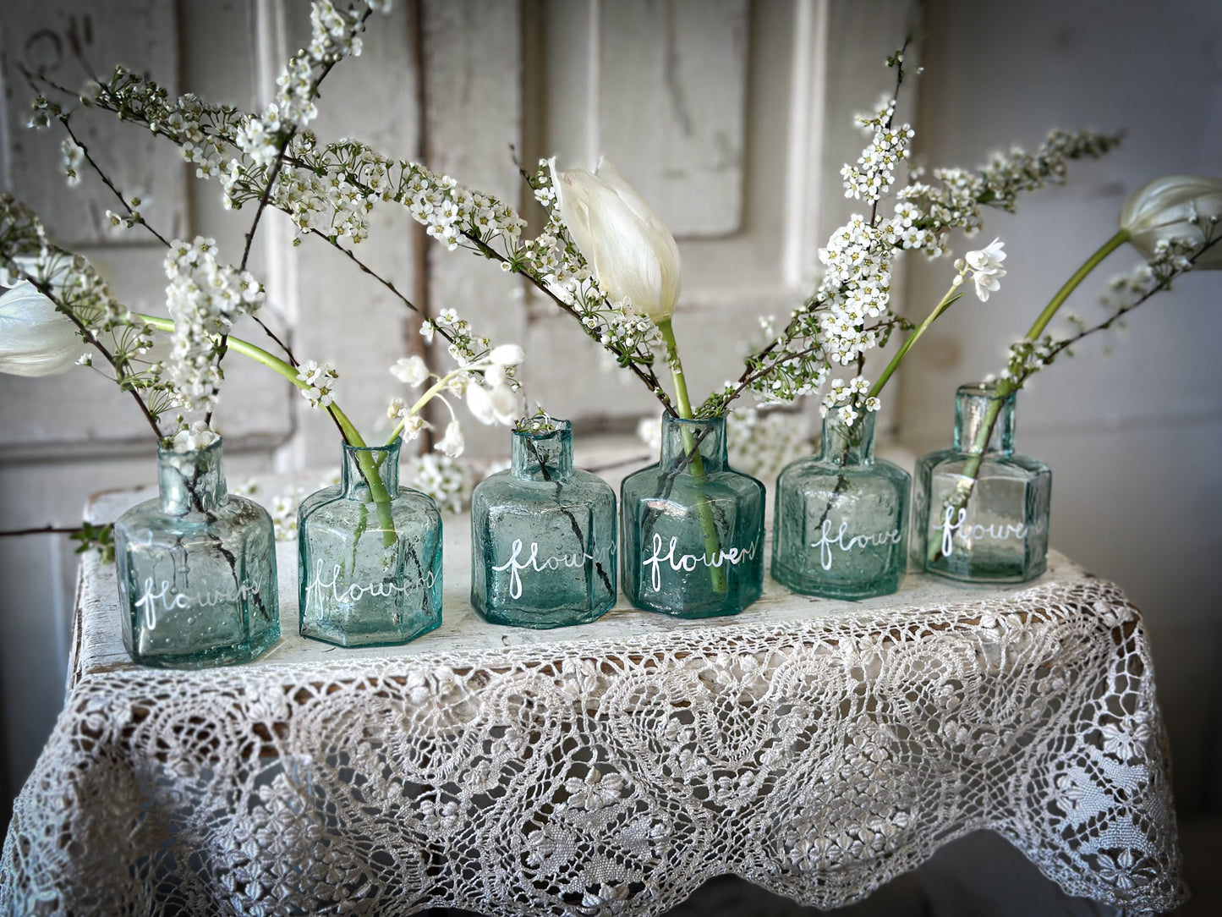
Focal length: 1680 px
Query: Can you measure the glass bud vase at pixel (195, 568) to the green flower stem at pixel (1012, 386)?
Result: 27.0cm
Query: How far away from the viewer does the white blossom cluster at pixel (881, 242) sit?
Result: 52.1cm
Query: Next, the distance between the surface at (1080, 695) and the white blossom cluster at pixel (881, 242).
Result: 15.9cm
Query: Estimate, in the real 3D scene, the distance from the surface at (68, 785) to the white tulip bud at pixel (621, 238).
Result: 22.2cm
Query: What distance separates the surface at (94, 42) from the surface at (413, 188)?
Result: 26.6cm
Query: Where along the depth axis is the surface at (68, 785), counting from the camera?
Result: 46.1cm
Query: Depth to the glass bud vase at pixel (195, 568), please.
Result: 49.2cm
